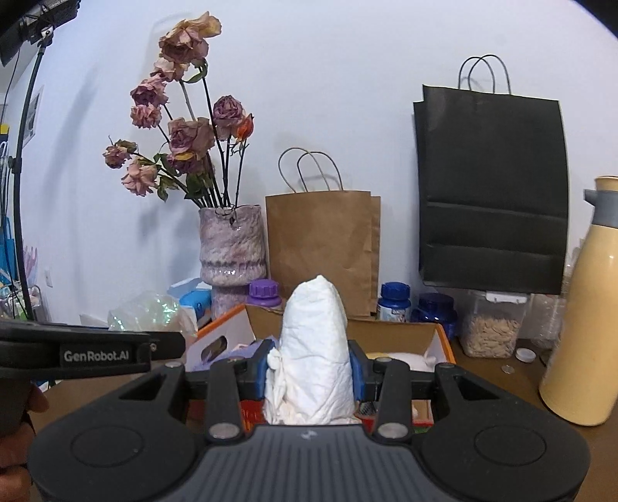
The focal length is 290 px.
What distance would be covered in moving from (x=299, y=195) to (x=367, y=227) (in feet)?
0.43

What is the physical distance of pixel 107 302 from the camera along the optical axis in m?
0.86

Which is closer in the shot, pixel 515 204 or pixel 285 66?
pixel 515 204

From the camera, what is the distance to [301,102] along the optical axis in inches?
20.14

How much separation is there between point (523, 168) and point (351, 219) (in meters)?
0.30

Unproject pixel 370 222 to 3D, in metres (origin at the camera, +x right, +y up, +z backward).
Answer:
(0.105, 0.096, -0.479)

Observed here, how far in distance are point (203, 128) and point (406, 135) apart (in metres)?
0.36

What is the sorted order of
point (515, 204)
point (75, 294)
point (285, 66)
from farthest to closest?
point (75, 294) > point (285, 66) > point (515, 204)

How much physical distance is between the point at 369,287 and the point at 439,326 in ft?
0.48

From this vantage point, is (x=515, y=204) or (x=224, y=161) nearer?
(x=515, y=204)

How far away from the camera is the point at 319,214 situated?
0.49 meters

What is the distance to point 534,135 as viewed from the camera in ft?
0.99

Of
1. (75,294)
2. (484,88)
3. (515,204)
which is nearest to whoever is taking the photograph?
(515,204)

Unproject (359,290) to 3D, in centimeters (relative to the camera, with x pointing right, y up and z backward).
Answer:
(8.5, -2.0, -49.0)

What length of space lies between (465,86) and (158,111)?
24.04 inches

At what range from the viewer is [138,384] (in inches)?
2.83

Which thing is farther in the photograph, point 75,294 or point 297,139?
point 75,294

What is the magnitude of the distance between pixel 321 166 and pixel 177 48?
0.35 metres

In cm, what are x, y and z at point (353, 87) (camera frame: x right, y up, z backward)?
(8.6, 37.8, -47.4)

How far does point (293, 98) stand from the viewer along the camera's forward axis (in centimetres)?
51.4

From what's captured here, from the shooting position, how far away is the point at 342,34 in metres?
0.44

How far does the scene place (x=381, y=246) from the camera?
1.764 feet

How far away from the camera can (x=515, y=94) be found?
1.209 feet
